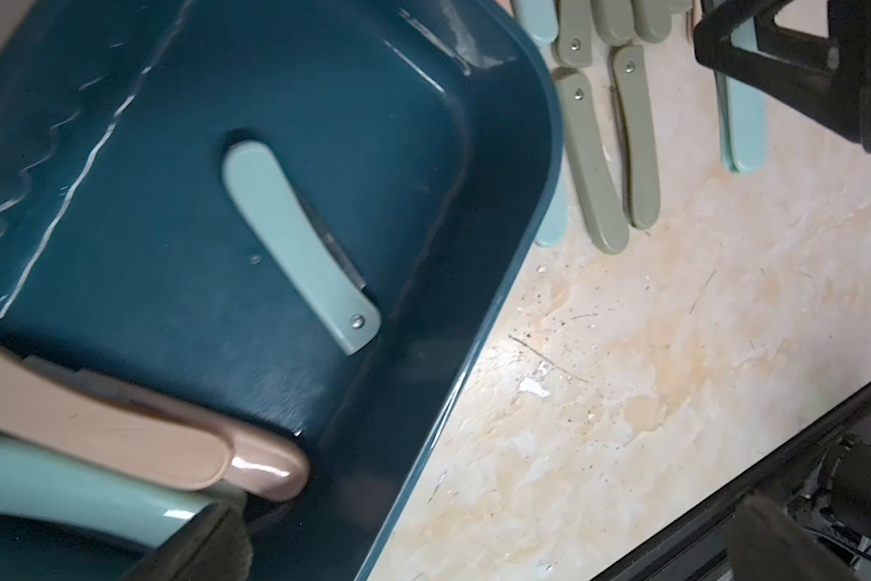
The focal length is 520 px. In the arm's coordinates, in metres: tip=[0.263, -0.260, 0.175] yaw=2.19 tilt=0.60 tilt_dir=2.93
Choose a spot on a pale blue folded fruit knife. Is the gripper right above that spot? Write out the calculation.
Pale blue folded fruit knife: pixel (300, 245)
Where the gripper would land: (323, 339)
Gap right in the image ~ -0.010 m
Gap up in the image ~ 0.041 m
Image right, in the arm's axes = (cos(yaw), sin(yaw)) = (cos(2.19), sin(2.19)) = (-0.580, 0.814)
Image up, in the arm's axes = (-sin(yaw), cos(yaw)) = (-0.814, -0.580)
Move = gap right * image right + gap up * image up = -0.010 * (-0.580, 0.814) + 0.041 * (-0.814, -0.580) = (-0.028, -0.032) m
Target = tip + move = (0.263, -0.260) + (-0.028, -0.032) = (0.235, -0.292) m
Length of the move = sqrt((-0.028)**2 + (-0.032)**2) = 0.043 m
Lined up (within 0.02 m)? 0.043 >= 0.02, so no
